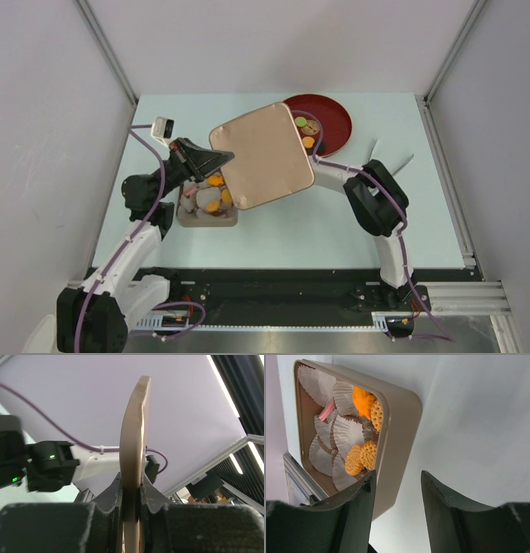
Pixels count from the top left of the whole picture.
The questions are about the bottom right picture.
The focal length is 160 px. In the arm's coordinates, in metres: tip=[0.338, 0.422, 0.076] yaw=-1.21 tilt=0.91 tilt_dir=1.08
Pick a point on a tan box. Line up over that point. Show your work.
Tan box: pixel (400, 417)
Going straight down, the gripper lands at: (427, 460)
Error right in the picture ≈ -0.002 m
Error up in the picture ≈ 0.050 m
Picture right, in the arm's axes = (cos(yaw), sin(yaw)) = (cos(-1.21), sin(-1.21)) = (0.353, -0.936)
Picture up, in the arm's axes = (-sin(yaw), cos(yaw)) = (0.936, 0.353)
Move = error right × picture right + error up × picture up = -0.002 × (0.353, -0.936) + 0.050 × (0.936, 0.353) = (0.046, 0.020) m
New position = tip + move = (0.338, 0.422) + (0.046, 0.020) = (0.384, 0.442) m
Length of the move = √(0.046² + 0.020²) = 0.050 m
Lined up already (within 0.02 m)? 0.050 ≥ 0.02, so no
